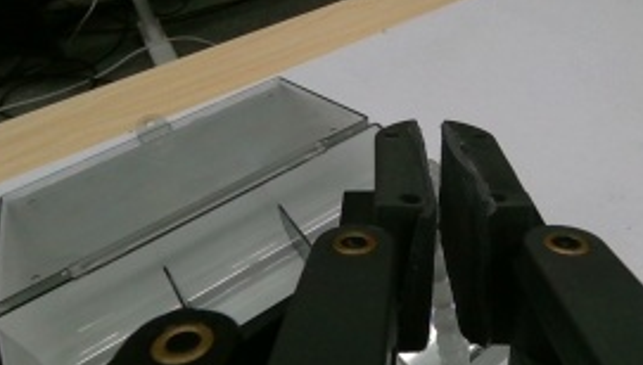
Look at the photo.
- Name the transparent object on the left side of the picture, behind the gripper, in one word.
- Box
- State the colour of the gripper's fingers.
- Black
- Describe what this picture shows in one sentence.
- A black robotic gripper is held over an open clear plastic box with dividers, on a white surface with a light wood edge.
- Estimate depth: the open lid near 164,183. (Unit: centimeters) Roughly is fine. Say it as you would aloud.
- Thirty-one centimetres
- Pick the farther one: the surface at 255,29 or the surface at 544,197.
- The surface at 255,29
